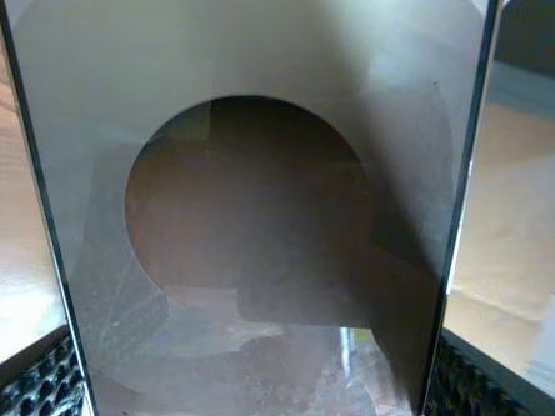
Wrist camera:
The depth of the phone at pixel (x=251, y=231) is 3.1 in.
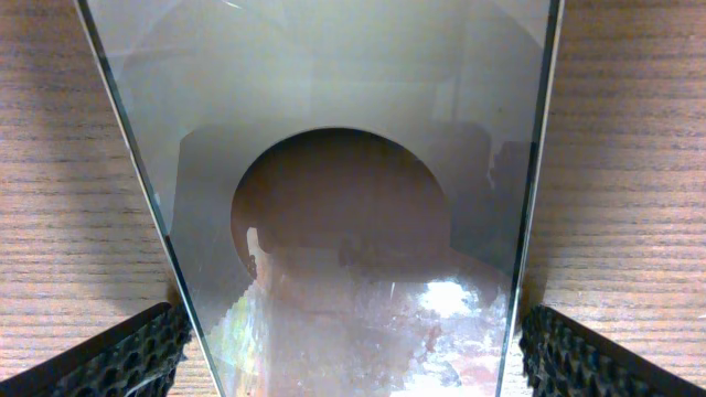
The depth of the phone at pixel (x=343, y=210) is 2.8 in.
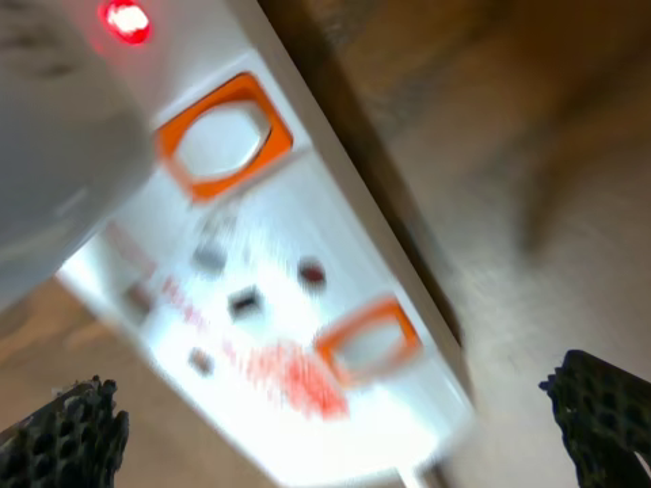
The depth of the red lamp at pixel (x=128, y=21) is 2.6 in.
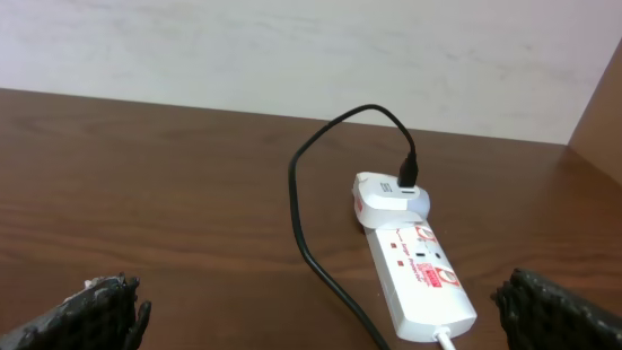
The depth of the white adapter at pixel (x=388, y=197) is 13.3 in.
